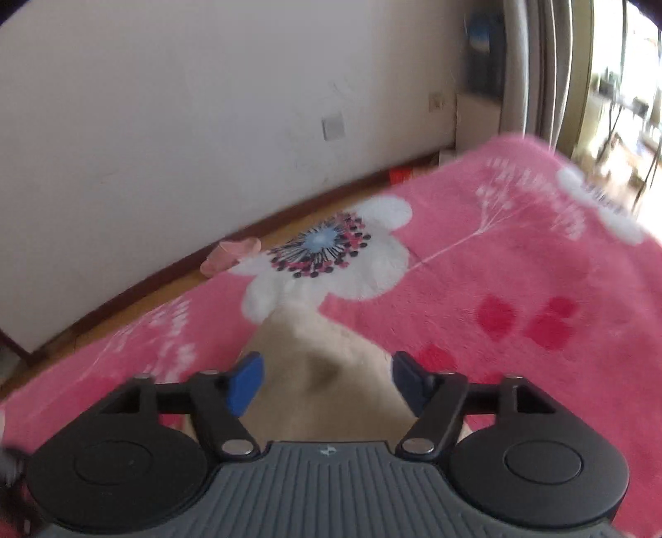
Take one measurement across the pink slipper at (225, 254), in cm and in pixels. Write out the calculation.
Physical size ≈ 24.7 cm
Opposite edges: (199, 268), (258, 238)
Size in pixels = √((258 - 199)² + (268 - 238)²) = 66 px
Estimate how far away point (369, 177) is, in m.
1.251
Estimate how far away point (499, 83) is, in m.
0.906
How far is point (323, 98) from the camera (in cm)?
92.7
